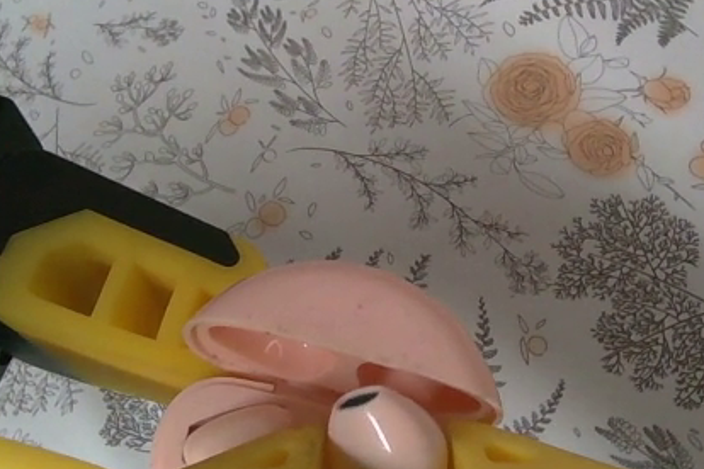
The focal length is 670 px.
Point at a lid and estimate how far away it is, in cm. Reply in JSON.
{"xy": [335, 328], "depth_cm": 9.1}
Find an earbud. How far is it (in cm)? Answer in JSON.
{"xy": [385, 444], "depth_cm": 7.9}
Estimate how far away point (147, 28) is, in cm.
36.0
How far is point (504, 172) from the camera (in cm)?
28.5
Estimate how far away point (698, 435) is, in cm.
22.9
